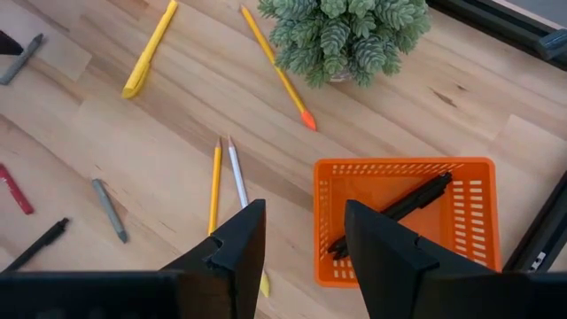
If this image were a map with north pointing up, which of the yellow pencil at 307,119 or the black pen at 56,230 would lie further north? The yellow pencil
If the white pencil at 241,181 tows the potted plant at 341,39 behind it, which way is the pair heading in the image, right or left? Left
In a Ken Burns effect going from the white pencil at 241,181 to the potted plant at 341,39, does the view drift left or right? Right
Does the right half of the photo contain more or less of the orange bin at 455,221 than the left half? More
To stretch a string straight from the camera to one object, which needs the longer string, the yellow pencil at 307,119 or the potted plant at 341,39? The yellow pencil
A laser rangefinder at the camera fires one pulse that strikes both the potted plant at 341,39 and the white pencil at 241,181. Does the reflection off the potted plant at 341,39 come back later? No
